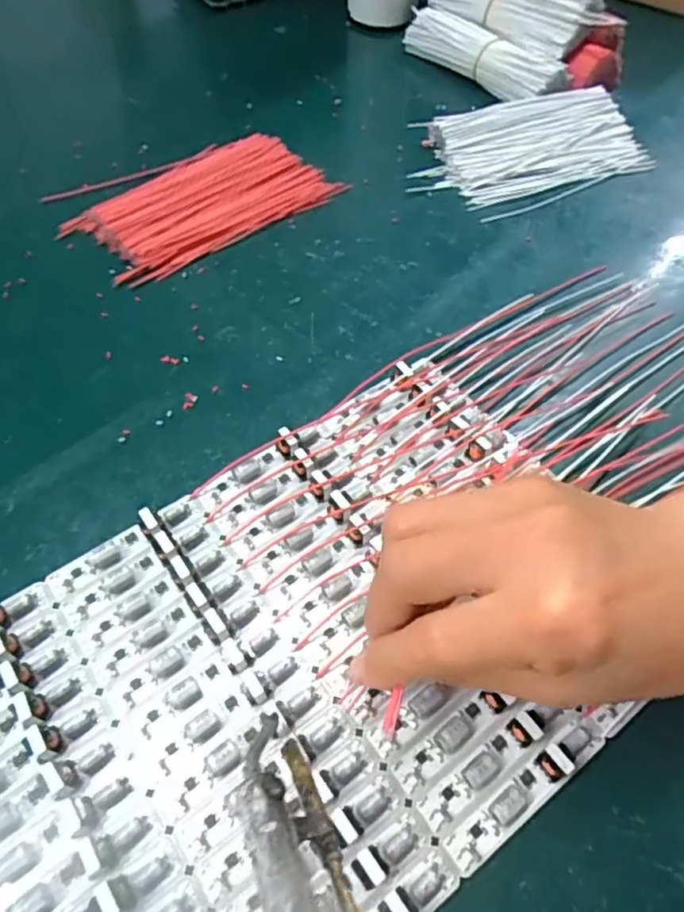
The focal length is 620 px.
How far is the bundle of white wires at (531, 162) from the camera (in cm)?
44.9
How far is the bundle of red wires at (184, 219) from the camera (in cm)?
42.1
